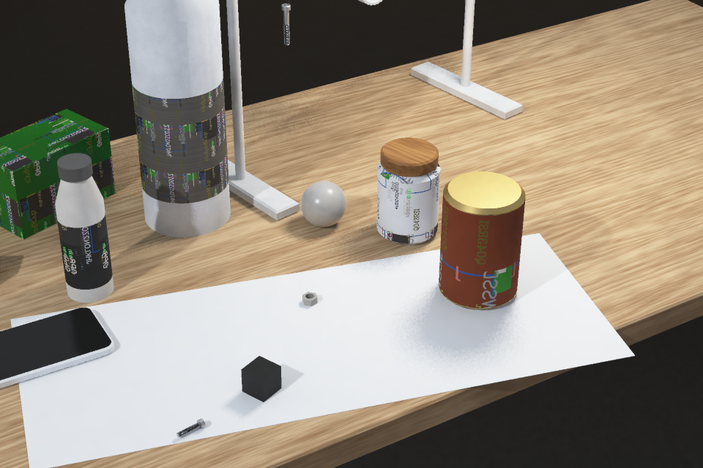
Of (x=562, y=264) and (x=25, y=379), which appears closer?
(x=25, y=379)

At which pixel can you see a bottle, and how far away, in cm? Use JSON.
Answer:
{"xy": [83, 231], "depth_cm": 115.6}

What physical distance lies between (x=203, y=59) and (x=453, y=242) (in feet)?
0.950

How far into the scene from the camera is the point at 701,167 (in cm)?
141.7

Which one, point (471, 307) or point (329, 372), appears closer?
point (329, 372)

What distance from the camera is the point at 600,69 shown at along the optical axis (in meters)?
1.628

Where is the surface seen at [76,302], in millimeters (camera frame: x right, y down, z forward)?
(-256, 64, 1198)

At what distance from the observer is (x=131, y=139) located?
1.468 meters

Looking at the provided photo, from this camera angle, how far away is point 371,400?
1.081 meters

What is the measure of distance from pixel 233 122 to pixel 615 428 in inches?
39.37

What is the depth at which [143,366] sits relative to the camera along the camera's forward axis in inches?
43.99

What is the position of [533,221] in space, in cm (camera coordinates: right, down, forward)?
(18.7, -1.2, 132.1)

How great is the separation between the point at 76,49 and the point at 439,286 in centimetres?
226.0

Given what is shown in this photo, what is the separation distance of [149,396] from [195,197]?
0.256 m

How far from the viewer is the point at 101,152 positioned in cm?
132.8

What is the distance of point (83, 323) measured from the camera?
115.6cm

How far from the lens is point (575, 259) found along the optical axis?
126.2 cm

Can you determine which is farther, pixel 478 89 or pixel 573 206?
pixel 478 89

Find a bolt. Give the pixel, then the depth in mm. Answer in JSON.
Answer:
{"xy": [285, 9], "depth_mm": 1309}
